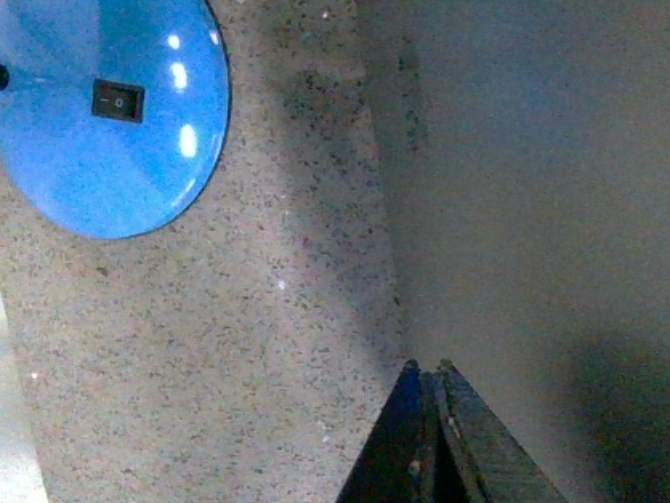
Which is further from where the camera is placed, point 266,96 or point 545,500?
point 266,96

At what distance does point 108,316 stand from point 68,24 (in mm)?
141

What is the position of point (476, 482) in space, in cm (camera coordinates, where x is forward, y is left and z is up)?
(7.3, -1.6, -2.7)

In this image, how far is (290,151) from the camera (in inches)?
10.81

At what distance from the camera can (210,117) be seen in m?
0.276

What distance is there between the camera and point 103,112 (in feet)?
0.876

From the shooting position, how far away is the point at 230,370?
30.6cm

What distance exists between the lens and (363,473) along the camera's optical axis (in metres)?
0.074

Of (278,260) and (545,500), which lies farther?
(278,260)

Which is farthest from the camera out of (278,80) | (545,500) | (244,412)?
(244,412)

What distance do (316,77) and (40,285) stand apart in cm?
19.2

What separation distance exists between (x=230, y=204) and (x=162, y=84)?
5.9cm

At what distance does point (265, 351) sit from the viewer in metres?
0.297

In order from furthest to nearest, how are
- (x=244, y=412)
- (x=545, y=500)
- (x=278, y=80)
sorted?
1. (x=244, y=412)
2. (x=278, y=80)
3. (x=545, y=500)

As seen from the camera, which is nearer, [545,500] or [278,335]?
[545,500]

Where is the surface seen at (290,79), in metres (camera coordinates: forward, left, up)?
(0.269, 0.018, 0.072)

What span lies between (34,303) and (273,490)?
0.163 m

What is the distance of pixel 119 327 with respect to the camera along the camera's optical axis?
0.329 m

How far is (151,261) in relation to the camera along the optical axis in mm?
314

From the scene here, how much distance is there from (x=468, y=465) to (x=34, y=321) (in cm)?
32.8

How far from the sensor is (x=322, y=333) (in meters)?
0.283

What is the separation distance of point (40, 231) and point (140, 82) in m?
0.114

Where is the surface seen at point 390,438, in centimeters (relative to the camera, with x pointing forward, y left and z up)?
(8.0, -0.7, -2.3)
